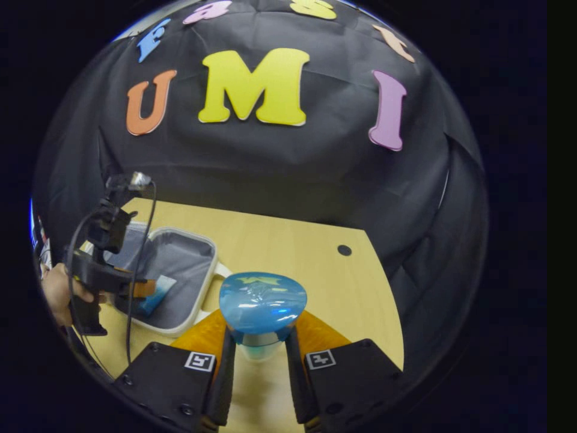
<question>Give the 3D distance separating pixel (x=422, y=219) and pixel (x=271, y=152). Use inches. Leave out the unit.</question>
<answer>28.8</answer>
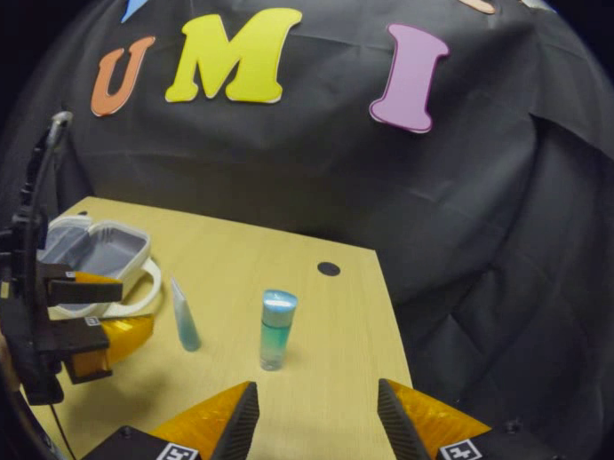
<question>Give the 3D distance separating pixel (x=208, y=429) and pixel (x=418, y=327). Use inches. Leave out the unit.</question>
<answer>41.6</answer>
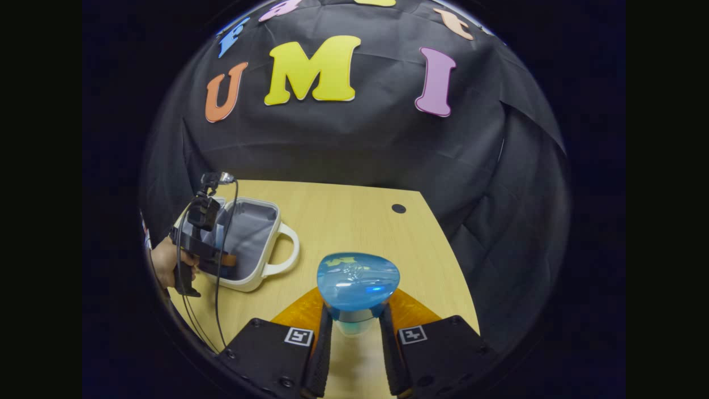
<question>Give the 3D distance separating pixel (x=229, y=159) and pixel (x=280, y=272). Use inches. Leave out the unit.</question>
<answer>25.6</answer>
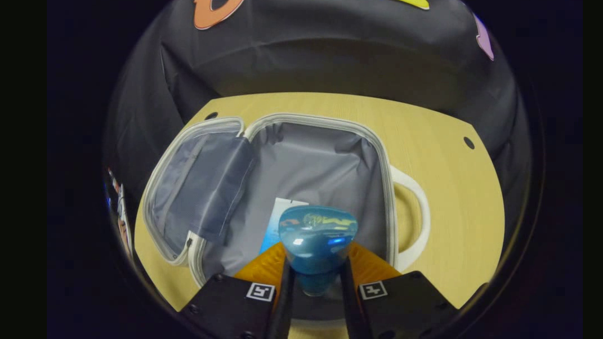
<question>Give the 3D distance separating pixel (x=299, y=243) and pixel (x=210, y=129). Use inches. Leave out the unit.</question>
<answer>14.2</answer>
